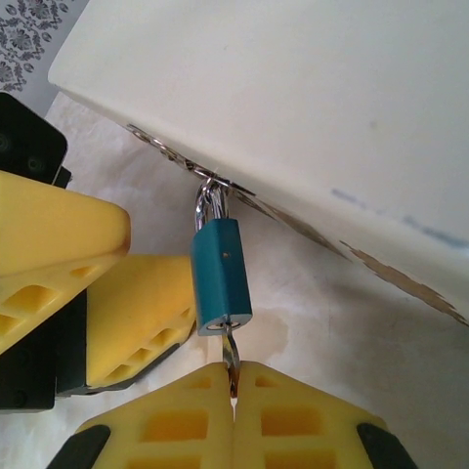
lens-to-tiny blue padlock distance ... 9.0 cm
the tiny blue padlock width, estimated ... 1.3 cm
